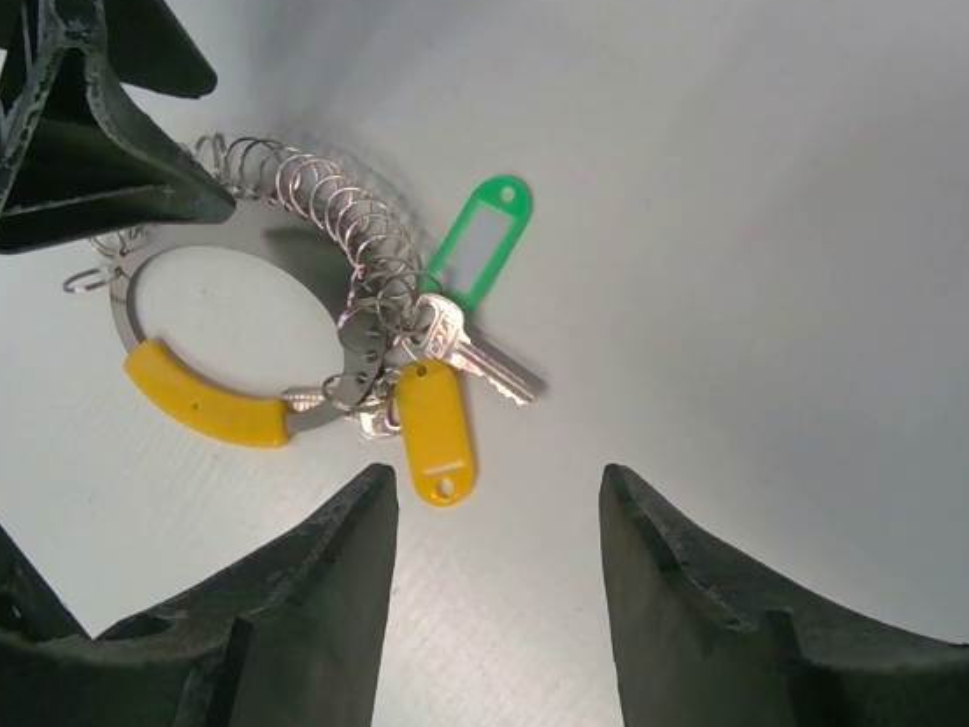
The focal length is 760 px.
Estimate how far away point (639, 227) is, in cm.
23.3
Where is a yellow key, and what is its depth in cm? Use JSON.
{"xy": [429, 394], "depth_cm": 24.5}
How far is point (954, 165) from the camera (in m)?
0.20
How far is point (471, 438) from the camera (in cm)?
24.4
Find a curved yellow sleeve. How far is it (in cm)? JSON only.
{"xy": [237, 420], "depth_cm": 27.1}
